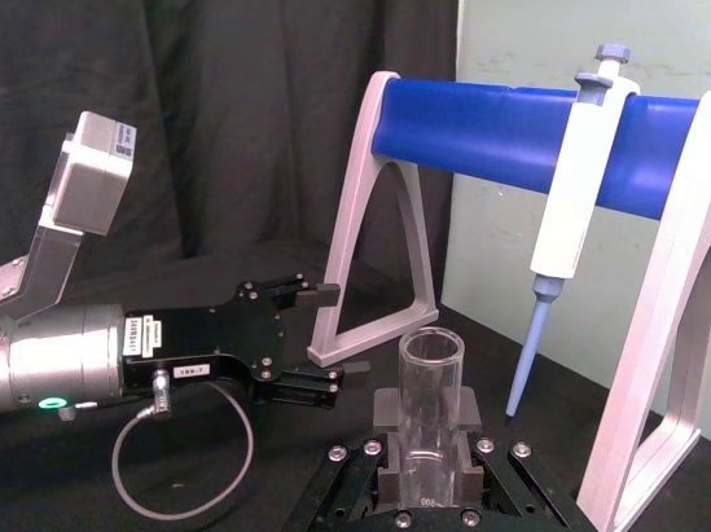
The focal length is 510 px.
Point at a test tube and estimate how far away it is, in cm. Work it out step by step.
Position in the image: (430, 351)
Endpoints: (400, 417), (457, 417)
Span in pixels = 457 - 400 = 57 px
Physical span ~ 1.6 cm
Distance from the camera = focal length * physical span / span in pixels = 510 * 1.6 / 57 = 14.3 cm
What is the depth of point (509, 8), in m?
0.82
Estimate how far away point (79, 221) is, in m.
0.23
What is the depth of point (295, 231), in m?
0.88
